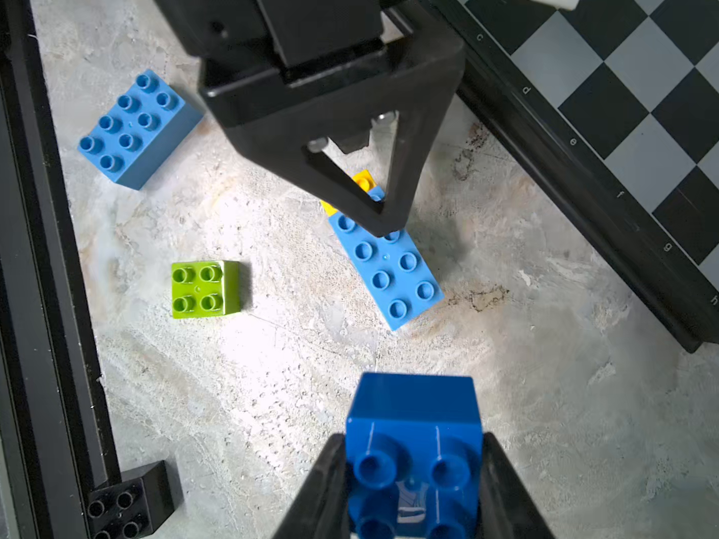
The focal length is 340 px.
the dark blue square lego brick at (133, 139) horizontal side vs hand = Left.
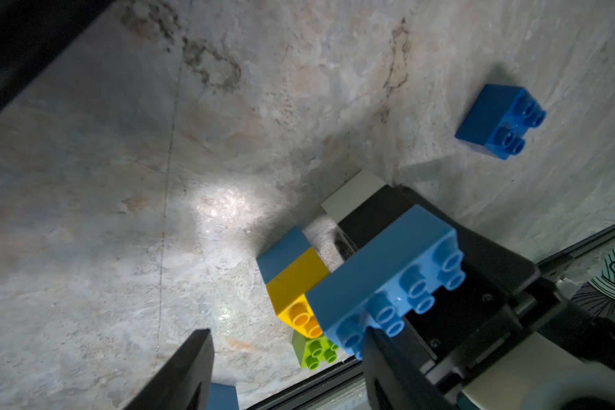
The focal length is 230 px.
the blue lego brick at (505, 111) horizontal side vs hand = Right.
